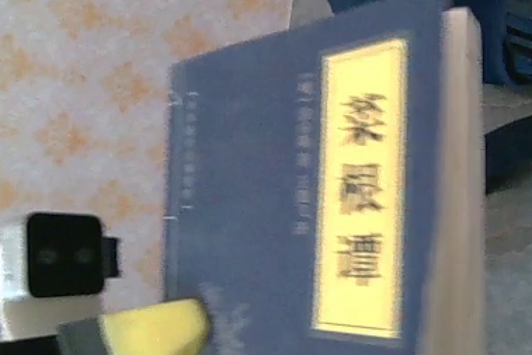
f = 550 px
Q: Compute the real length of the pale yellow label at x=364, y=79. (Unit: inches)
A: Approximately 3.6 inches
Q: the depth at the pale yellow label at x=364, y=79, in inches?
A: Approximately 6.9 inches
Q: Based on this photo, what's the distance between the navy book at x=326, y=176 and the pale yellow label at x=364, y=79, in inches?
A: Approximately 1.3 inches
